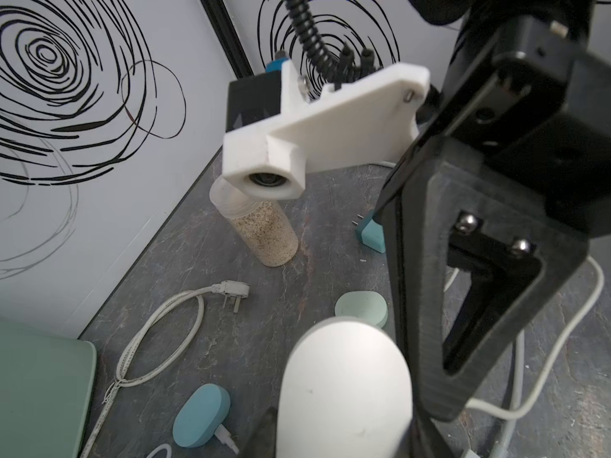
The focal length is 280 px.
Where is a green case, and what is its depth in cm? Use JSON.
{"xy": [361, 306], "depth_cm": 31.4}
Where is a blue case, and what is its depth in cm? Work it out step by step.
Pixel: (201, 416)
Endpoints: (184, 405), (217, 428)
Apparent size = √((217 − 184)² + (428 − 405)²) = 40 px
Real size ≈ 4.4 cm
Depth = focal length × real size / apparent size = 280 × 4.4 / 40 = 30.8 cm
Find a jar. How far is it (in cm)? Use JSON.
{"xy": [265, 231], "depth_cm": 35.0}
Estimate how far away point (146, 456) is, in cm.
30.8
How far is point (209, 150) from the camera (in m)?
0.619
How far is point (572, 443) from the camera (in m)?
0.233
